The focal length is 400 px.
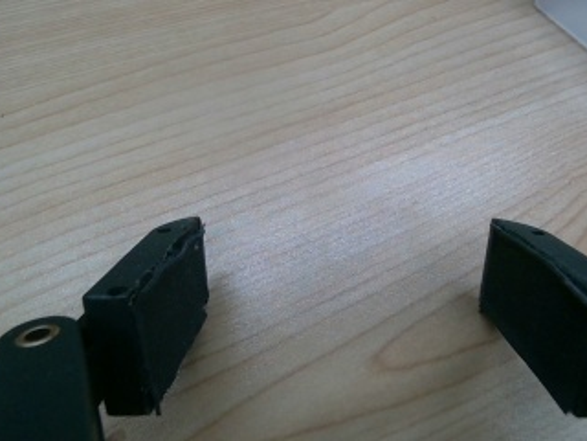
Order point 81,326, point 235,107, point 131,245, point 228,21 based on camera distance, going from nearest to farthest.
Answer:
point 81,326 → point 131,245 → point 235,107 → point 228,21

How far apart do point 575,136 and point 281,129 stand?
99mm

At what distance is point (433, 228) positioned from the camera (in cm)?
11.4

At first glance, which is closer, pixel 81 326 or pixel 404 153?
pixel 81 326

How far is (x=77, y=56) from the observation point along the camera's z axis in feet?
0.50

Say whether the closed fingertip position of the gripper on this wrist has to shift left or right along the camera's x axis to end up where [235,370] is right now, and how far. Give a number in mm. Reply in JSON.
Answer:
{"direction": "left", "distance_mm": 27}

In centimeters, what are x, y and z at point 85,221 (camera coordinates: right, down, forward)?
(-6.1, 0.0, 11.8)

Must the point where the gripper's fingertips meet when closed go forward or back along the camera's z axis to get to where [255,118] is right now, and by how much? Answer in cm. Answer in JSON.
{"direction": "forward", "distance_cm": 2.3}

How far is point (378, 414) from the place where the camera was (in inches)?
3.60

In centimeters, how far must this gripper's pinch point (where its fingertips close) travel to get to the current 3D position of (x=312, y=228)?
1.0

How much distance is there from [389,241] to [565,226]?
0.05m

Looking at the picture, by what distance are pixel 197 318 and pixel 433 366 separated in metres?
0.06

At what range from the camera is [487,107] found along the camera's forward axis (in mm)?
137

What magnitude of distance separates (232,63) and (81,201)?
72mm

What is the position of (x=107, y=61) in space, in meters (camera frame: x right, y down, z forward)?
(-0.070, -0.060, 0.152)

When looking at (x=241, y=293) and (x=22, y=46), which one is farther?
(x=22, y=46)

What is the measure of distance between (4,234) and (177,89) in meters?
0.07

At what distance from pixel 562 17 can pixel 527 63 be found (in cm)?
3.2

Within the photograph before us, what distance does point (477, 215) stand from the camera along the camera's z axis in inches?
4.57

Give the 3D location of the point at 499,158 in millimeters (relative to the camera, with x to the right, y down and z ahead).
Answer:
(67, -20, 126)

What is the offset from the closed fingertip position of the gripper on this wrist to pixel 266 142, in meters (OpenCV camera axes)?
(-0.022, -0.033, 0.018)

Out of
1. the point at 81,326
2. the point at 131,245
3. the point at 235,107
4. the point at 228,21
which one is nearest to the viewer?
the point at 81,326

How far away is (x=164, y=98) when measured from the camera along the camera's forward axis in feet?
0.47

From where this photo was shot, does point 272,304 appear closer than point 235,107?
Yes

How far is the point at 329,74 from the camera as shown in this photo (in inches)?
5.74

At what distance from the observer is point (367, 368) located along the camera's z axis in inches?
3.80

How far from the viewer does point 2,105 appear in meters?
0.14
